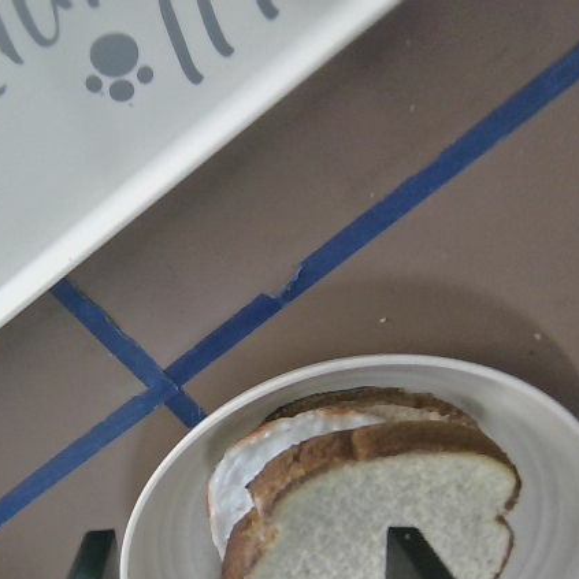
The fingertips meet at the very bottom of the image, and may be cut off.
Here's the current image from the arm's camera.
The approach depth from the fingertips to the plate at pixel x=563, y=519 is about 3.9 in.
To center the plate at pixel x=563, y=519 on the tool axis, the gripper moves 5.4 in right and 1.3 in down.
